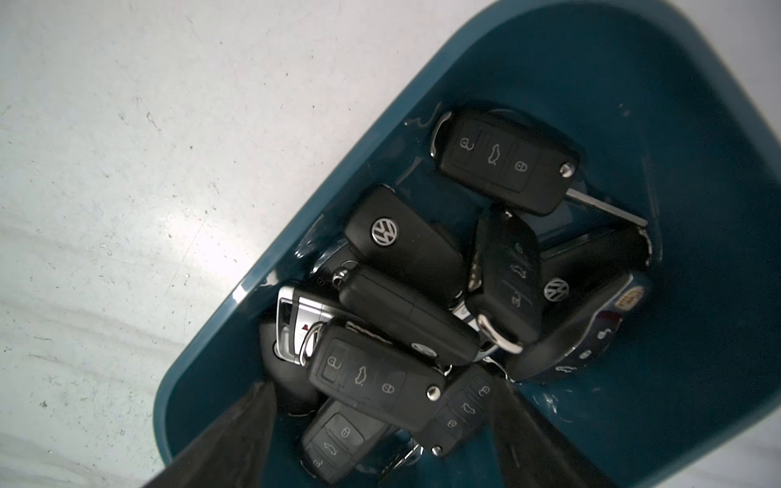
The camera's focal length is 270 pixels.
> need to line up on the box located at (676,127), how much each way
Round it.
Right 0.10 meters, then up 0.08 meters.
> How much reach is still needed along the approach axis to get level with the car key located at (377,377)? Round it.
0.02 meters.
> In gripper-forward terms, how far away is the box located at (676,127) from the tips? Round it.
0.04 meters.
